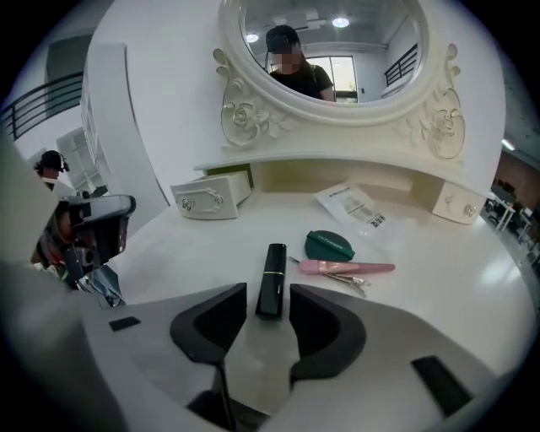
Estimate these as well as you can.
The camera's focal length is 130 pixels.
Query: How wide should I open the fingers to get around the black lipstick tube?
Result: 2.0 cm
Query: Taking depth into account, what's the distance between the green compact near column 329, row 245 and the black lipstick tube near column 270, row 283?
a) 4.4 cm b) 7.9 cm
Result: b)
Query: Which is nearest the camera out of the green compact and the pink hair clip?
a) the pink hair clip b) the green compact
Result: a)
